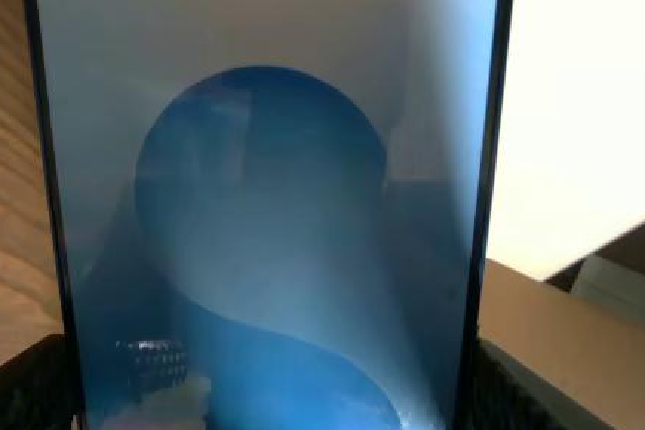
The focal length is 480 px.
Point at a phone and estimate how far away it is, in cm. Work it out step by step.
Position in the image: (267, 60)
Edges: (49, 192), (490, 192)
Size in the image = 490 - 49 = 441 px
True size ≈ 7.5 cm
Distance = focal length × true size / size in the image = 480 × 7.5 / 441 = 8.2 cm
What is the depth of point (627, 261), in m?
0.808
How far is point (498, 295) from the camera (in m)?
0.848
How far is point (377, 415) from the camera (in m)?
0.090
